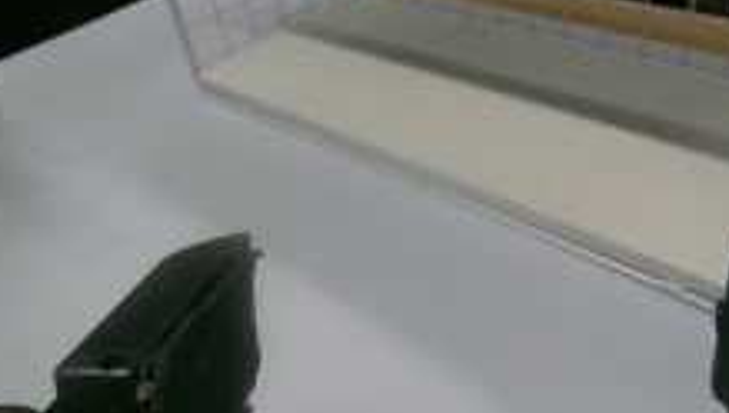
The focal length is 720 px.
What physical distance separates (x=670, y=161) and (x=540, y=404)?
0.142m

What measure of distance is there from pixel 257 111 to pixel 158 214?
0.100 metres

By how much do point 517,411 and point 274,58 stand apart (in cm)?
31.1

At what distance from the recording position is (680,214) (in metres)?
0.299

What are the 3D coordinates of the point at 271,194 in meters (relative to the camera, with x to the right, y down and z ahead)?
(-0.048, -0.006, 0.386)

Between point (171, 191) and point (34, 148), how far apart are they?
4.78 inches

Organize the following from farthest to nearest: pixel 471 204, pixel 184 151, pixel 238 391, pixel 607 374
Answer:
pixel 184 151 → pixel 471 204 → pixel 607 374 → pixel 238 391

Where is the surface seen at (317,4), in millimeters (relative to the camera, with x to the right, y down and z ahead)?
(-35, -158, 586)

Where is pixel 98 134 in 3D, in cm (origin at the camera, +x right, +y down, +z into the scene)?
(-16.6, -4.4, 47.0)

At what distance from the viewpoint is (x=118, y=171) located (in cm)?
42.9

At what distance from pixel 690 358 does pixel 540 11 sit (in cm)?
32.6

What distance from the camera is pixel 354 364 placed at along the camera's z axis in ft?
0.928

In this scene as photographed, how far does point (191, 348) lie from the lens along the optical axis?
7.8 cm

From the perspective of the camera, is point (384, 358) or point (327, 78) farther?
point (327, 78)

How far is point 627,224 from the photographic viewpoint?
301 mm

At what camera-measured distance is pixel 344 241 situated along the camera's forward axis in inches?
13.60

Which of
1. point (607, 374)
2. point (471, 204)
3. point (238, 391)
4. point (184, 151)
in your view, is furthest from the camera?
point (184, 151)

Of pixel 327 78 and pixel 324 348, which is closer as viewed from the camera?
pixel 324 348

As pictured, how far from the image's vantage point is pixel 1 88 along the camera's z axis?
54.9cm

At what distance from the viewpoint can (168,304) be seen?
80mm

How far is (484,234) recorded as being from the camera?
33.2 centimetres

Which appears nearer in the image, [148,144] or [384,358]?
[384,358]

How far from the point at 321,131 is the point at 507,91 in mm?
107
